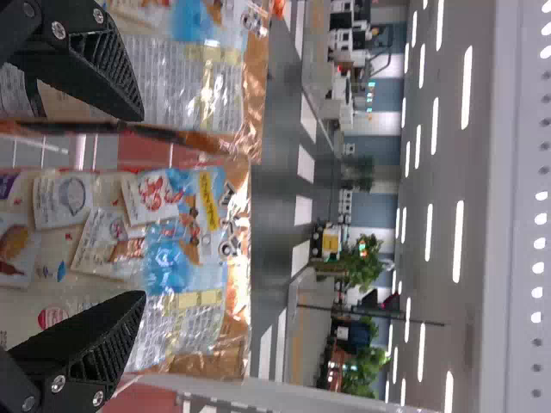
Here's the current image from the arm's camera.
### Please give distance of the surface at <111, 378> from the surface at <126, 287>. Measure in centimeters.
8.9

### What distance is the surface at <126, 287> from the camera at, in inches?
8.0

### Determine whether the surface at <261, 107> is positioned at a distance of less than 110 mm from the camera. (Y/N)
N

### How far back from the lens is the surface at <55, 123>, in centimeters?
23.9

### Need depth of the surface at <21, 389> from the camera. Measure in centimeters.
8.6

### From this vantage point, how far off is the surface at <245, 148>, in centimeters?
26.7

